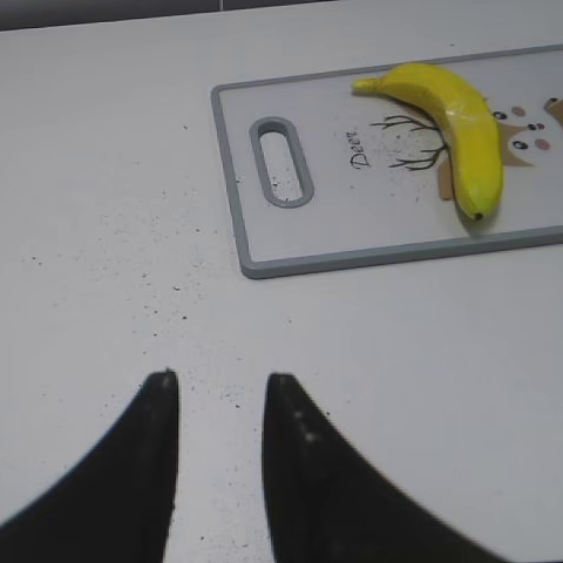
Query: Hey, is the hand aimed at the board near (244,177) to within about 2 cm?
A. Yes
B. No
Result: B
